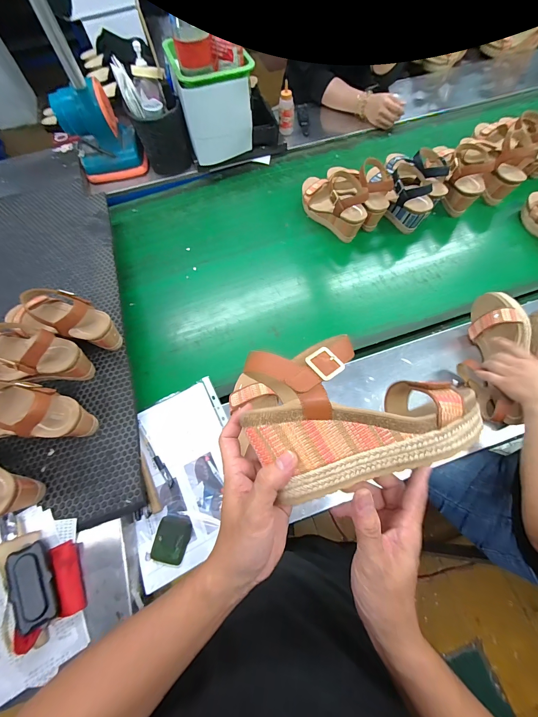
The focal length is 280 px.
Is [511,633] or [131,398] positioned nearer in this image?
[131,398]

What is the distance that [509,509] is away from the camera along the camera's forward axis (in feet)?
1.830

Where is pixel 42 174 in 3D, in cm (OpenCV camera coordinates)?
(-73.9, -60.1, 93.1)

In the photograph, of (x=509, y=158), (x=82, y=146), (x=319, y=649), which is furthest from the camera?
(x=82, y=146)

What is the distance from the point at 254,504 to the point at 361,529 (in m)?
0.088

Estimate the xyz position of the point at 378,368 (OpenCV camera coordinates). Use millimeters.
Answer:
(235, 22, 611)

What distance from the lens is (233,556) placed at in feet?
0.723

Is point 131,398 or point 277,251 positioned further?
point 277,251

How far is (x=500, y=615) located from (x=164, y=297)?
1535 mm

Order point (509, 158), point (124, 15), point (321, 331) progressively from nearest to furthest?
point (321, 331) → point (509, 158) → point (124, 15)

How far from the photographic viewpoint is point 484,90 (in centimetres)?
129.2

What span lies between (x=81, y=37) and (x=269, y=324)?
5.014 feet

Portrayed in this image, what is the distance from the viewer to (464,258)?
29.74 inches

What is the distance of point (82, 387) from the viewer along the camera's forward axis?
0.566m

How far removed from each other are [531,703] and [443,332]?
4.117 feet

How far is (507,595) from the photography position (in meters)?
1.016

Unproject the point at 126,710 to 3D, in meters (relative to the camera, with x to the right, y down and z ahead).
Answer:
(-0.103, 0.256, 0.207)

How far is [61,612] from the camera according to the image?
416 mm

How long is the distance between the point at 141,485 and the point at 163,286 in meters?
0.499

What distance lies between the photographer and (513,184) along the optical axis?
744 mm

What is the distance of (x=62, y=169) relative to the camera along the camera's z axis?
2.890 feet

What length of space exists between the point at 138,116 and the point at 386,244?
783 millimetres
